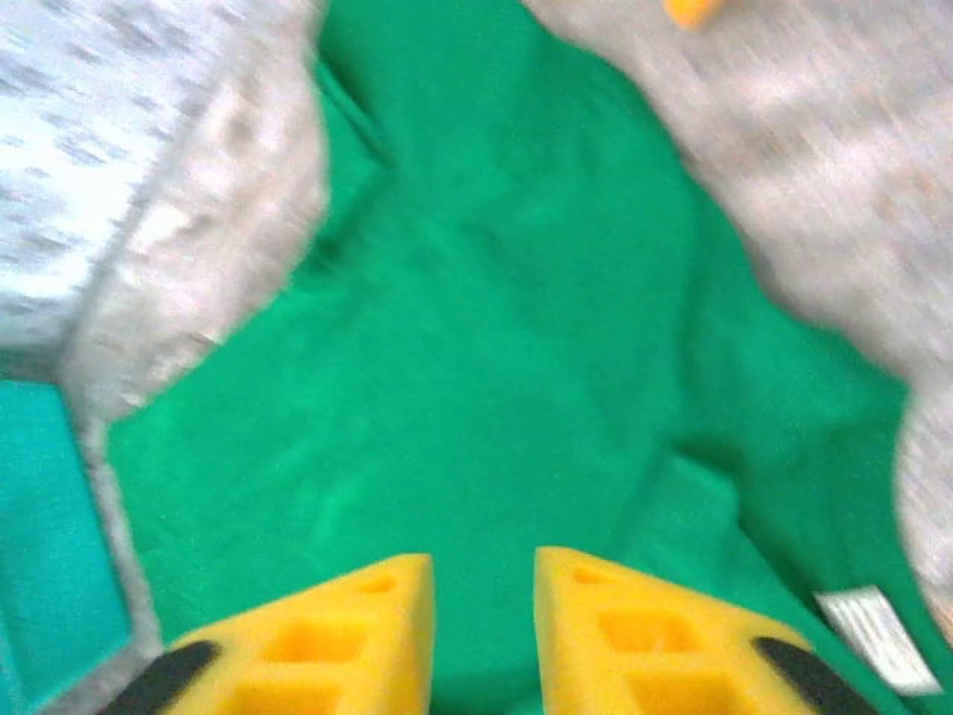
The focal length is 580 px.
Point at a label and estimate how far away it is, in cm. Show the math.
Position in the image: (861, 614)
Edge pixels: (862, 656), (901, 624)
Span in pixels = √((901 − 862)² + (656 − 624)²) = 50 px
Physical span ≈ 1.7 cm
Distance = focal length × physical span ÷ span in pixels = 580 × 1.7 ÷ 50 = 19.7 cm
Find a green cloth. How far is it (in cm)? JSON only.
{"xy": [524, 349], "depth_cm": 25.0}
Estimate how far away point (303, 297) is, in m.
0.337
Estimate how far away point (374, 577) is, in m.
0.082
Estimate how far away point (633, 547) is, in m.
0.229
